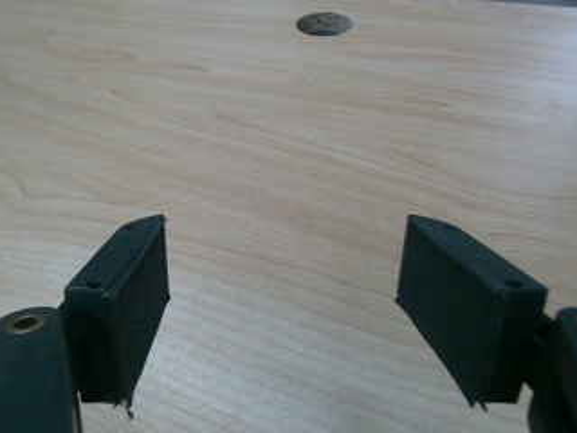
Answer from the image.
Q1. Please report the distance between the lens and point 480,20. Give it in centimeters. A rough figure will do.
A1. I'd estimate 34 centimeters.

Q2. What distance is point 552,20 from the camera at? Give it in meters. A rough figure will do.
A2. Roughly 0.34 meters.

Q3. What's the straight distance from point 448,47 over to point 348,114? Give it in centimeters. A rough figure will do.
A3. I get 12 centimeters.

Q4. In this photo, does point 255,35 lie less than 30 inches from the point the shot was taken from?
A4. Yes.

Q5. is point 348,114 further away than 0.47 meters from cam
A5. No.

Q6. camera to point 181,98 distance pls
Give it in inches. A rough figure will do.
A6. It's about 11 inches away.

